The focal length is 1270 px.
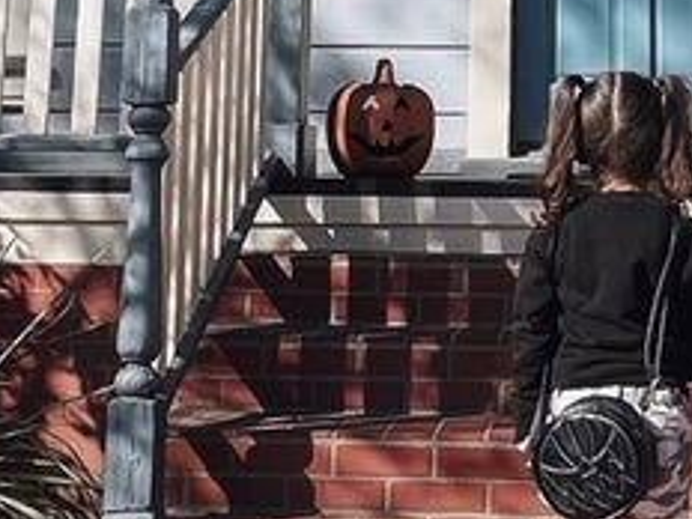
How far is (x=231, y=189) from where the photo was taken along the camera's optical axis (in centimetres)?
400

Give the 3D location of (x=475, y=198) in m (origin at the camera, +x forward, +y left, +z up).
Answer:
(4.35, -0.44, 0.21)

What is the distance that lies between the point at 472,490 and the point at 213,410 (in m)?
0.90

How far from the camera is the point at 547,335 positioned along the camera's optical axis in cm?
232

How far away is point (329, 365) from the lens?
3.87 m

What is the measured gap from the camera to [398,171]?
4854mm

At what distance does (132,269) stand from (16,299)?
121cm

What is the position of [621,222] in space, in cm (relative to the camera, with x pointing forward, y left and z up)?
(227, -50, 7)

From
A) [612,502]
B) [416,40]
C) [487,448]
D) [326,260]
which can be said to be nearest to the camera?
[612,502]

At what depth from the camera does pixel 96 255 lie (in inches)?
171

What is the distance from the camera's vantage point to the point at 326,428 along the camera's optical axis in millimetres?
3542

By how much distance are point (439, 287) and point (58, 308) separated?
1241mm

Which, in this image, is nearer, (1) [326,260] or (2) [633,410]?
(2) [633,410]

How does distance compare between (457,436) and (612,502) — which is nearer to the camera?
(612,502)

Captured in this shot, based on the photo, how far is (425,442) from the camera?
337cm

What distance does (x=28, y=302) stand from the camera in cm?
434

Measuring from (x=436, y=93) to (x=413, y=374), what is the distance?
214 cm

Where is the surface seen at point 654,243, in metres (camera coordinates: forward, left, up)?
(2.24, -0.55, 0.03)

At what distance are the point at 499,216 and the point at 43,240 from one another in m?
1.51

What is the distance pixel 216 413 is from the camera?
12.4 ft

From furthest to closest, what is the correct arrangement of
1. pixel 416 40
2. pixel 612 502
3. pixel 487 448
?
1. pixel 416 40
2. pixel 487 448
3. pixel 612 502

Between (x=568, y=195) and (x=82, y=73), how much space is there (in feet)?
8.15

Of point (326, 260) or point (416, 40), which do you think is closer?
point (326, 260)
